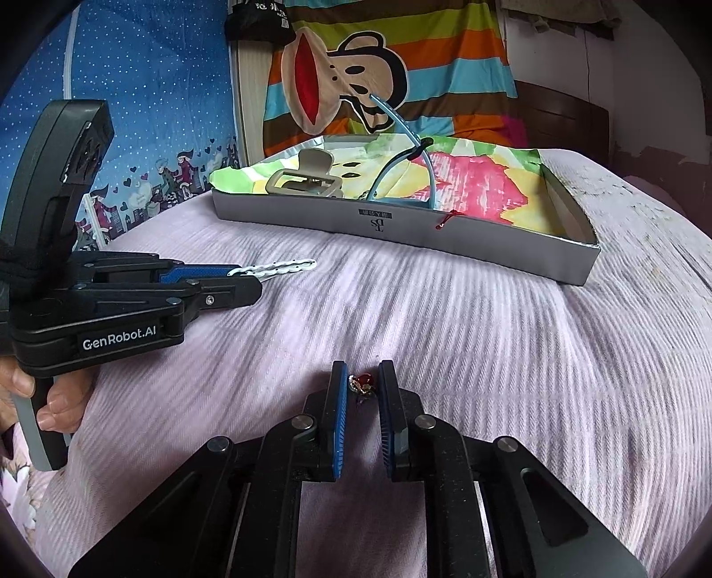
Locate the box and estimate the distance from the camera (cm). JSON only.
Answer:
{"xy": [490, 242], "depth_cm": 15.9}

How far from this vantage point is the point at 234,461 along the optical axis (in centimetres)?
6.0

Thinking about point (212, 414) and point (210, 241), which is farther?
point (210, 241)

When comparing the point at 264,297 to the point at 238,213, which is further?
the point at 238,213

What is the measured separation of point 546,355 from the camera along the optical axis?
0.100m

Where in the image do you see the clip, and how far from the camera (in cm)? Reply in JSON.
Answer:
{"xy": [276, 268], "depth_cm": 16.5}

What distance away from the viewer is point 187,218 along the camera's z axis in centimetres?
23.3

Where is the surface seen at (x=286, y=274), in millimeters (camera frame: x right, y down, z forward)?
(-44, -16, 164)

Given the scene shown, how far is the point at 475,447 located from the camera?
66 mm

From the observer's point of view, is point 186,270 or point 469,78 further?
point 469,78

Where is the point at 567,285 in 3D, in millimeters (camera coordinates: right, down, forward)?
(143, -10, 147)

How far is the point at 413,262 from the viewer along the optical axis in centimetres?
16.2

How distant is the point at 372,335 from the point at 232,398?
70mm

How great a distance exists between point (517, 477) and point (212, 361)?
131mm

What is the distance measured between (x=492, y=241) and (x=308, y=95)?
1.376 metres

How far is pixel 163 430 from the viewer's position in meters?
0.087

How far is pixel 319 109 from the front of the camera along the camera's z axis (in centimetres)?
107.4

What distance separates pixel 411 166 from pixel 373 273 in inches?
9.58

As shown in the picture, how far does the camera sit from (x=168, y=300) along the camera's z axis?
9.5 centimetres
